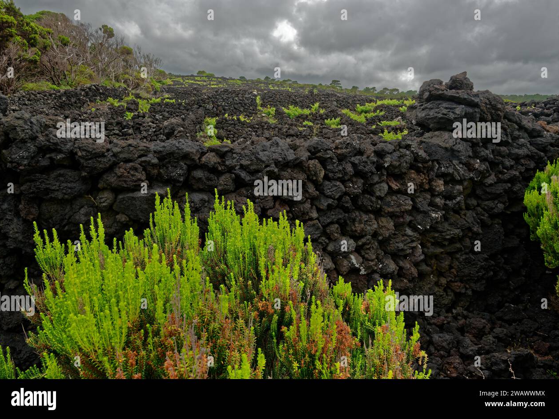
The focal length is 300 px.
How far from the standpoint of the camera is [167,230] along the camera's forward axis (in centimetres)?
371

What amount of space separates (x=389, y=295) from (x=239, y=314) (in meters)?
1.55

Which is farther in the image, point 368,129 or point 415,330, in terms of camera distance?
point 368,129

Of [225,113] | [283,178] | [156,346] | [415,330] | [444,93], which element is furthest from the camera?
[225,113]

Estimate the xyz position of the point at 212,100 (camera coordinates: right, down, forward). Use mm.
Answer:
(-2785, -4539, 12508)

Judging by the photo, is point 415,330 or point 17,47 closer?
point 415,330

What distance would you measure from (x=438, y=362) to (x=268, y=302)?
500cm

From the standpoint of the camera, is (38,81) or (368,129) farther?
(38,81)

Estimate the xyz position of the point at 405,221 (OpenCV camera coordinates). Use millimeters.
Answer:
(3073, 302, 7364)

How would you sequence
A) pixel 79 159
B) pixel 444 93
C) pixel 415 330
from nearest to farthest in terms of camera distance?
pixel 415 330 < pixel 79 159 < pixel 444 93

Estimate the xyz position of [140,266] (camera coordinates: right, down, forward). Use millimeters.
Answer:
(-1488, 608, 3221)

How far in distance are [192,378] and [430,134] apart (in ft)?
28.9

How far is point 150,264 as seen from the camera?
2.46m

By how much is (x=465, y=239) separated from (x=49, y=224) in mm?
9387

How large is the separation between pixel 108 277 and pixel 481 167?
30.2ft

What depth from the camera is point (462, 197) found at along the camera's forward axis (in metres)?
8.02

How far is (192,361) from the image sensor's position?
5.85ft

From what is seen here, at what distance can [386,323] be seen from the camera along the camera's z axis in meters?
2.88

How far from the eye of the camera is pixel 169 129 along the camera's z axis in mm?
8109

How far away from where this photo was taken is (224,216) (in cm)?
393

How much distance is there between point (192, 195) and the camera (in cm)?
551

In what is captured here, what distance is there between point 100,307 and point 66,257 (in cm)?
59

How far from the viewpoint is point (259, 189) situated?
5850 millimetres
